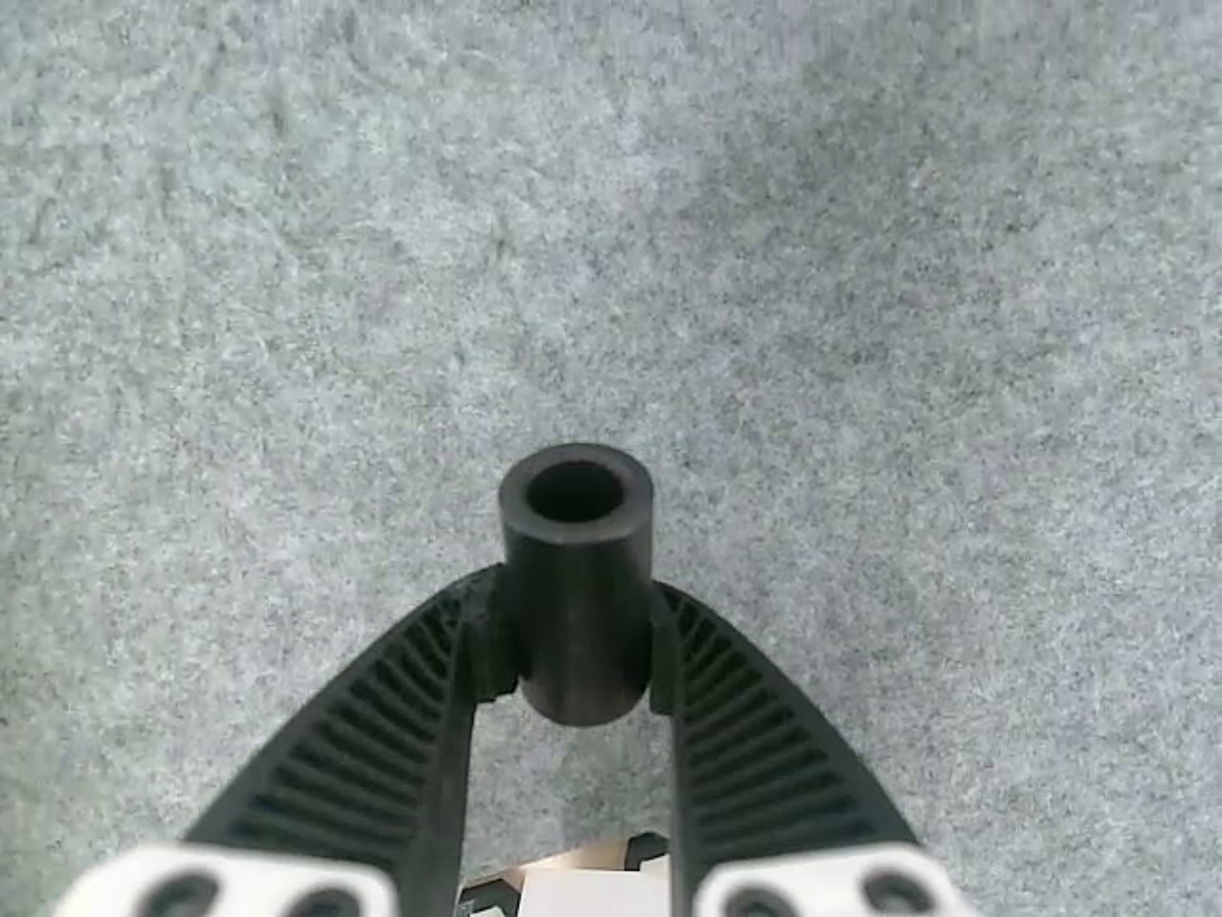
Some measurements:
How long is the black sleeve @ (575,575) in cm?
My estimate is 4.4 centimeters.
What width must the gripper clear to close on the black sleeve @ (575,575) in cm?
Best guess: 2.0 centimeters.
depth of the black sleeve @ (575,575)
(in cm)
It's 11.2 centimeters away.
